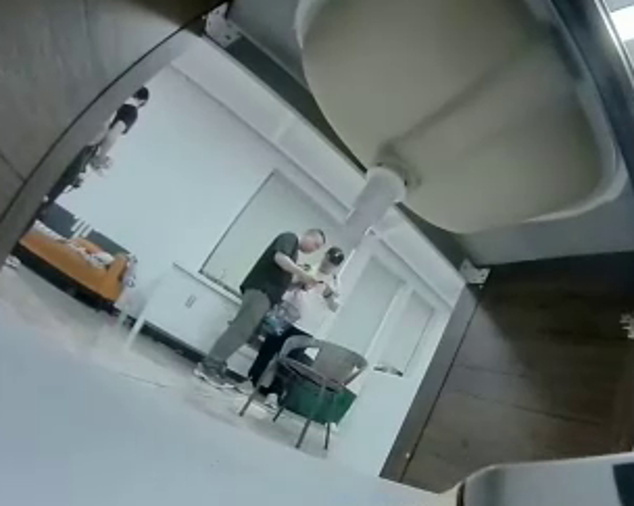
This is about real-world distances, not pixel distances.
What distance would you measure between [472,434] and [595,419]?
0.708ft

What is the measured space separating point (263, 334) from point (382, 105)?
2.865 m

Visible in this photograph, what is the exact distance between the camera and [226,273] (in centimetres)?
392.0

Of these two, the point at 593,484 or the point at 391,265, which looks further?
the point at 391,265

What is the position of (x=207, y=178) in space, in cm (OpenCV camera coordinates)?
(-129.4, -90.9, 398.4)

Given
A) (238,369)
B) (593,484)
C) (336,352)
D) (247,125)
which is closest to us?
(593,484)

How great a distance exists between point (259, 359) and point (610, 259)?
292.1 cm

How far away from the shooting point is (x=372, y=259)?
469.7 centimetres

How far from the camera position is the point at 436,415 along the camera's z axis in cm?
52.1

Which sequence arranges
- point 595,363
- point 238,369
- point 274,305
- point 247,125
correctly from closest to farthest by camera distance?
point 595,363 → point 274,305 → point 238,369 → point 247,125

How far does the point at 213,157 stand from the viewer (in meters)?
4.045

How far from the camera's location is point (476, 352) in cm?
54.5

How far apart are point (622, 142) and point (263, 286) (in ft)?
8.373

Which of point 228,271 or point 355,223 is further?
point 228,271

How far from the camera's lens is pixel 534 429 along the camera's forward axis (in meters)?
0.345

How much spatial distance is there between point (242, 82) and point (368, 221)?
13.452ft

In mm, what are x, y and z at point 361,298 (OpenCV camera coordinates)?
(629, 643, 4526)

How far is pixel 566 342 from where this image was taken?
40.0cm

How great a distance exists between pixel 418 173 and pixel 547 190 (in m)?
0.190

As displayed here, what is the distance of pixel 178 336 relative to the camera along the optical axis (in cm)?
310.6

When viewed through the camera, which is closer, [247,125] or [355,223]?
[355,223]

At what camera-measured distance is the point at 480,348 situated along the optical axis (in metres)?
0.545

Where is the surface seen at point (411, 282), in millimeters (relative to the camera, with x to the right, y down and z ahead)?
(1467, 418, 4840)
